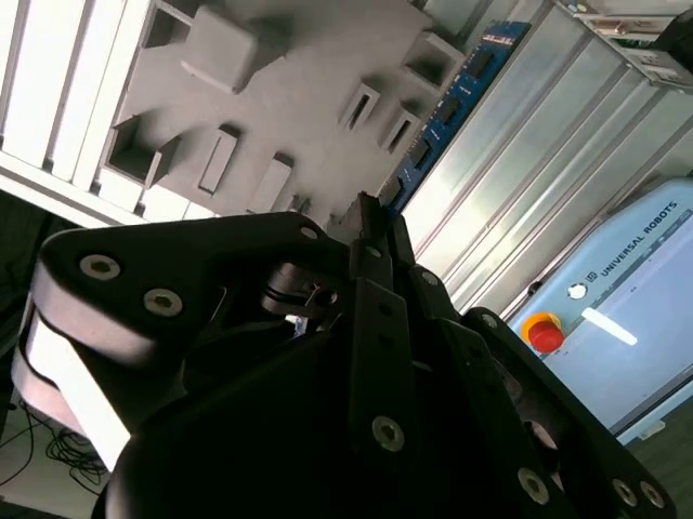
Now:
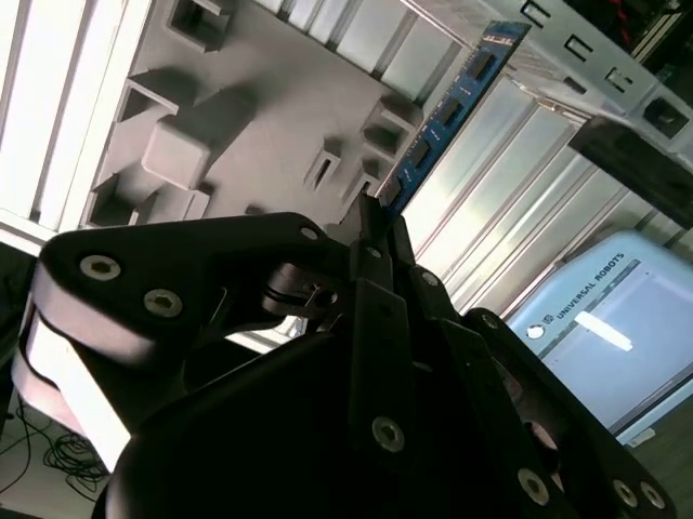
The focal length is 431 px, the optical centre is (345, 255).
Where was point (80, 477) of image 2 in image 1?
[84, 470]
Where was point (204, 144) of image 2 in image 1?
[253, 36]
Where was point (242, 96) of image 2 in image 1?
[274, 28]
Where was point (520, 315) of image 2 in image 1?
[561, 273]
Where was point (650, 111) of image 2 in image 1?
out of view
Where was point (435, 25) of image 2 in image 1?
out of view
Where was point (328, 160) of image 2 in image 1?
[366, 96]
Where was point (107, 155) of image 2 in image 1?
[127, 95]
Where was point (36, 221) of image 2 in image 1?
[49, 171]
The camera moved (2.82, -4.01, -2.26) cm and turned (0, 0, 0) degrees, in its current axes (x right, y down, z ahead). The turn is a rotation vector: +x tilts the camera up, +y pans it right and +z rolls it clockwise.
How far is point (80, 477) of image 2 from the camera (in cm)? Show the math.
Match in image 1: (84, 470)
Lens distortion: small
With the camera's turn undone = (84, 470) rotated by (0, 0, 0) degrees = (84, 470)
Disparity in y = 470 - 477 = -7 px, too small to triangulate
Depth by eye ≈ 169.5 cm
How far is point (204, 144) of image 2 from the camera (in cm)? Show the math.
Match in image 1: (253, 36)
Lens distortion: small
With the camera's turn undone = (253, 36) rotated by (0, 0, 0) degrees = (253, 36)
Disparity in y = 36 - 144 = -108 px
Pixels from centre = 36 - 255 = -219 px
Depth = (focal length · move down - pixels from centre · move ahead) / disparity = (431 · (-4.01) - (-219) · (-2.26)) / (-108) = (-1728.31 - 494.94) / (-108) = -2223.25 / (-108) = 20.6 cm
